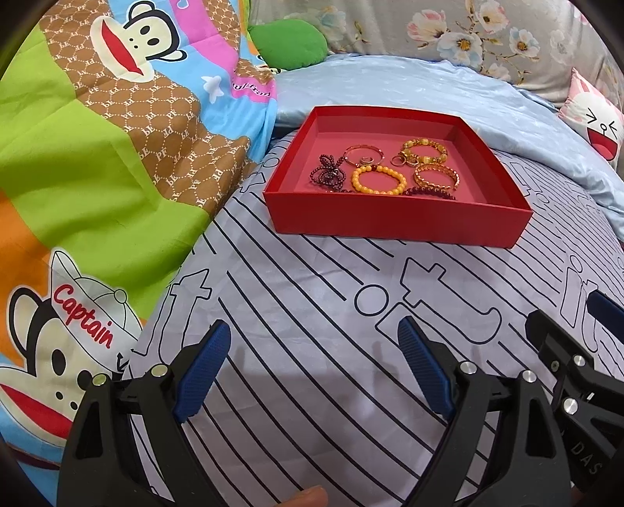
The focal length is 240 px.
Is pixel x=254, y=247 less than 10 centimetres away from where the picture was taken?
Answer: no
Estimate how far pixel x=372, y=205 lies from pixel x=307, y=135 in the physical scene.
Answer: 17.9 centimetres
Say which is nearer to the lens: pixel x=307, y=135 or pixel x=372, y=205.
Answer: pixel x=372, y=205
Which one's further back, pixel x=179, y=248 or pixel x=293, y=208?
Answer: pixel x=179, y=248
